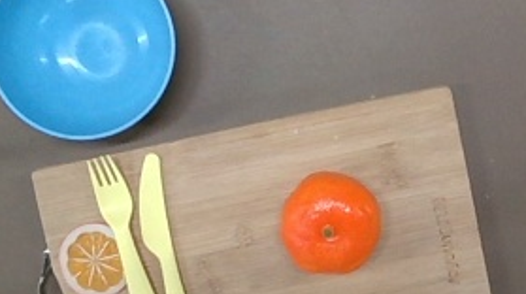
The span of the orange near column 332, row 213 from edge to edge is 7.1cm.
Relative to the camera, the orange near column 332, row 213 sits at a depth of 50.6cm.
